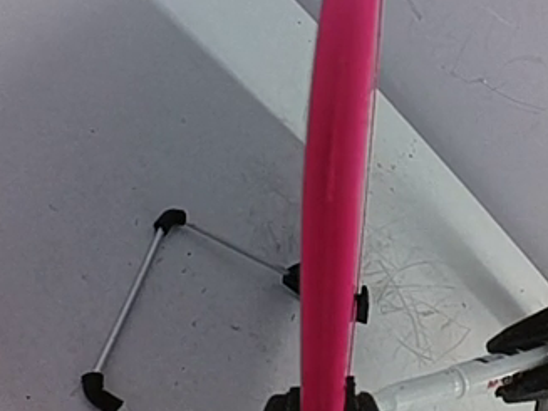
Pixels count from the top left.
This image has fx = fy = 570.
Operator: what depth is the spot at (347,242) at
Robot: approx. 0.063 meters
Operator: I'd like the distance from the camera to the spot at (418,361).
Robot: approx. 0.466 meters
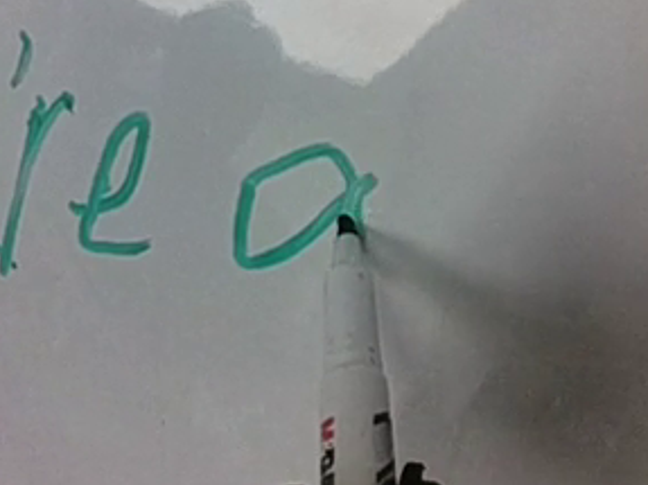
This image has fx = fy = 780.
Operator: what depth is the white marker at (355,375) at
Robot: approx. 0.114 meters
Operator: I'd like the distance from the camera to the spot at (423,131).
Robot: approx. 0.125 meters
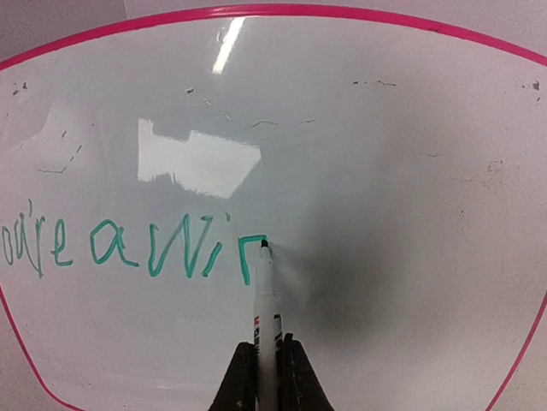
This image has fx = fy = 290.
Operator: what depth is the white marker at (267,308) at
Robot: approx. 0.102 meters
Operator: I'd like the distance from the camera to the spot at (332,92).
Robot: approx. 0.114 meters
